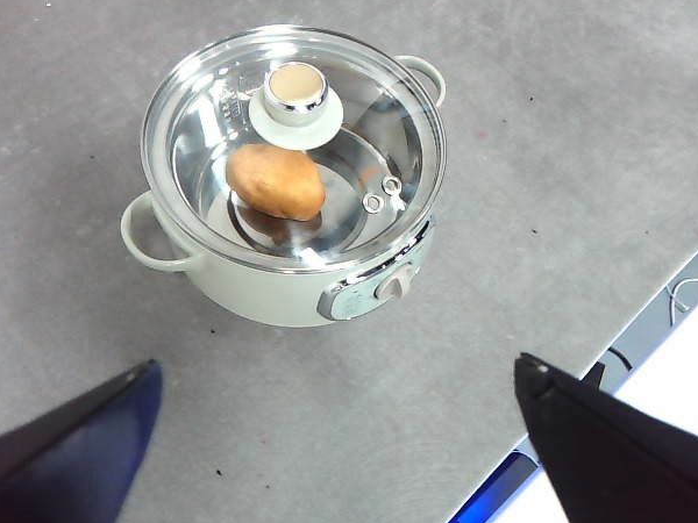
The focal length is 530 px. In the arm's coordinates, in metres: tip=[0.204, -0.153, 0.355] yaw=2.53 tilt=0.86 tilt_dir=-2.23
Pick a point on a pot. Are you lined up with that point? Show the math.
Pot: at (297, 267)
Where the gripper would land if it went straight down: (317, 500)
Gap right in the picture: about -0.019 m
Gap up in the picture: about 0.139 m
Picture right, in the arm's axes = (cos(yaw), sin(yaw)) = (cos(2.53), sin(2.53)) = (-0.819, 0.574)
Picture up, in the arm's axes = (-sin(yaw), cos(yaw)) = (-0.574, -0.819)
Move = gap right * picture right + gap up * picture up = -0.019 * (-0.819, 0.574) + 0.139 * (-0.574, -0.819) = (-0.064, -0.125) m
Goal = tip + move = (0.204, -0.153) + (-0.064, -0.125) = (0.140, -0.278) m
Length of the move = sqrt((-0.064)^2 + (-0.125)^2) = 0.140 m
Lined up (within 0.02 m)? 0.140 >= 0.02, so no
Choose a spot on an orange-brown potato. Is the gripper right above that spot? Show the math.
Orange-brown potato: at (275, 180)
Where the gripper would land if it went straight down: (317, 500)
Gap right in the picture: about -0.042 m
Gap up in the picture: about 0.237 m
Picture right, in the arm's axes = (cos(yaw), sin(yaw)) = (cos(2.53), sin(2.53)) = (-0.819, 0.574)
Picture up, in the arm's axes = (-sin(yaw), cos(yaw)) = (-0.574, -0.819)
Move = gap right * picture right + gap up * picture up = -0.042 * (-0.819, 0.574) + 0.237 * (-0.574, -0.819) = (-0.102, -0.218) m
Goal = tip + move = (0.204, -0.153) + (-0.102, -0.218) = (0.102, -0.371) m
Length of the move = sqrt((-0.102)^2 + (-0.218)^2) = 0.241 m
Lined up (within 0.02 m)? 0.241 >= 0.02, so no
